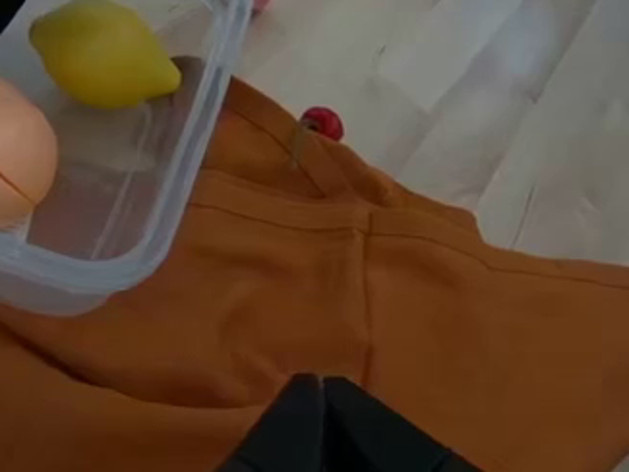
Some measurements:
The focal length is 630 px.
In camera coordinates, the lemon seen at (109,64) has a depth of 25.5 cm.
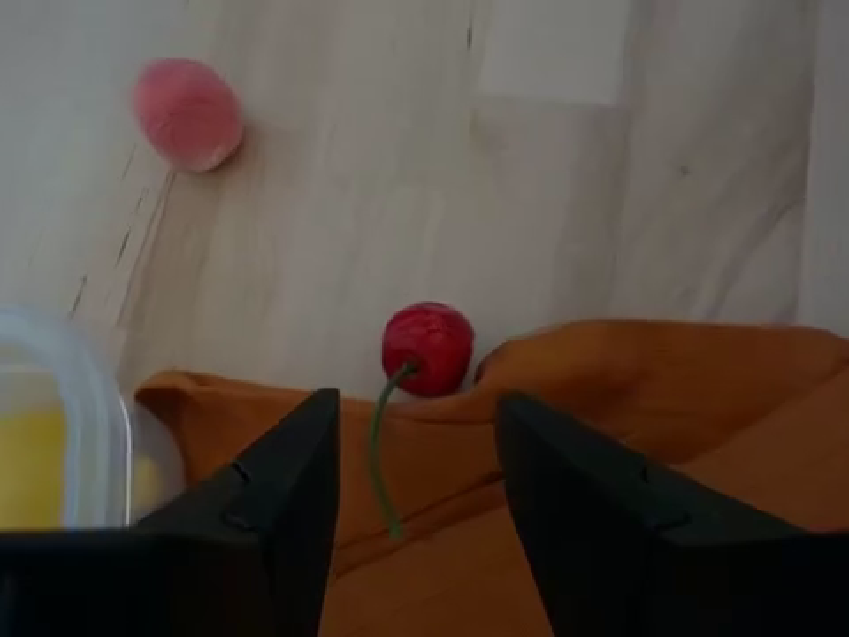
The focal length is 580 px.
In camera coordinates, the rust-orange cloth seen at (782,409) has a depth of 13.0 cm.
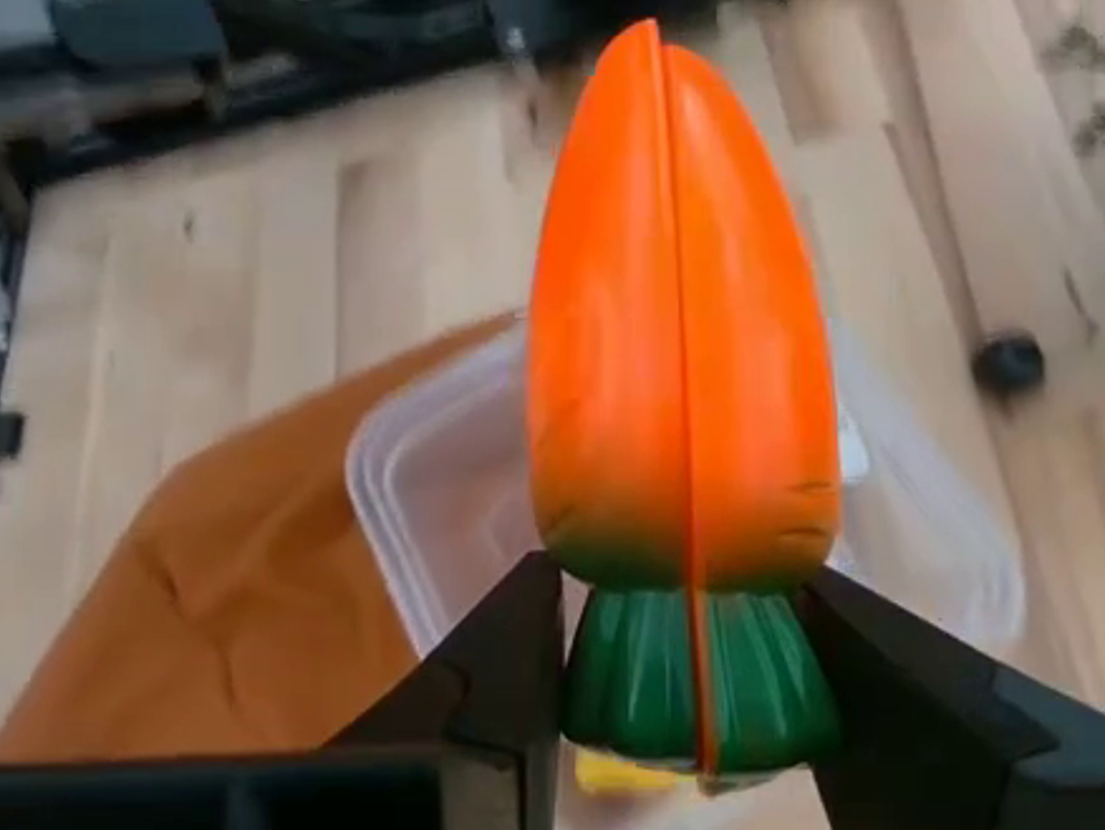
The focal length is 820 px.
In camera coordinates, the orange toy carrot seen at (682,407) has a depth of 8.3 cm.
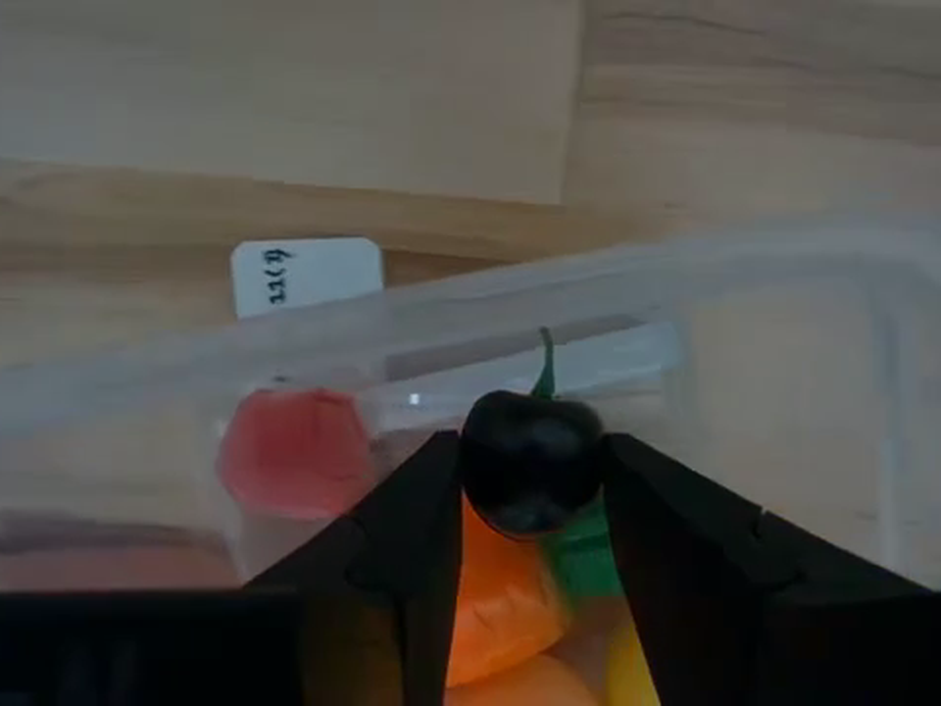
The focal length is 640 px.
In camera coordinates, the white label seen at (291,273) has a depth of 14.9 cm.
